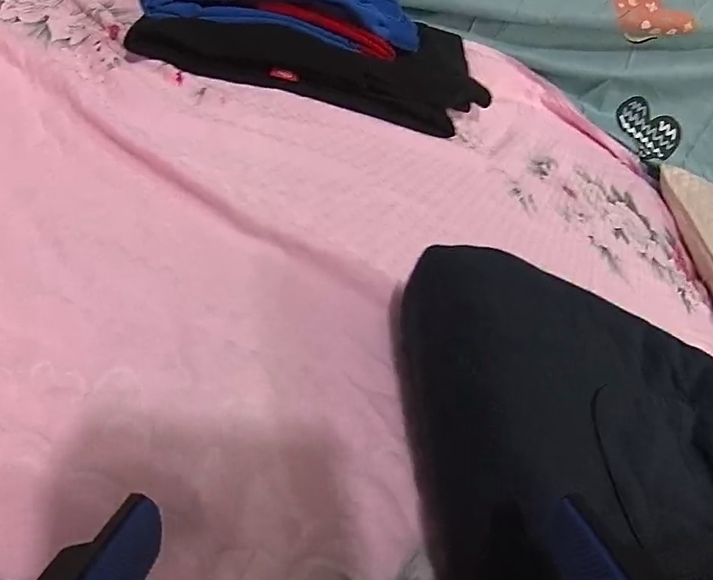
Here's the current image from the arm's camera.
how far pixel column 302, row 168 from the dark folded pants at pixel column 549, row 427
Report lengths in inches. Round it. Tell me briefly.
~8 in
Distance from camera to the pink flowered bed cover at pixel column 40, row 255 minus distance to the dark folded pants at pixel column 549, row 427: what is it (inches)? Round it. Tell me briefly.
1 in more distance.
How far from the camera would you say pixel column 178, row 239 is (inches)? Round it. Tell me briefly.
About 8 in.
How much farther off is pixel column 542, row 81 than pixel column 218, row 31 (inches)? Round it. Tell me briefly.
It's 11 in farther away.
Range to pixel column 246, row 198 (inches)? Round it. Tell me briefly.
It's roughly 10 in from the lens.
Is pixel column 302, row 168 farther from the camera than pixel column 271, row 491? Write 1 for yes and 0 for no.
1
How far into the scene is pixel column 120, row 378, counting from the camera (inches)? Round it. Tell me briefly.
The depth is 6 in.
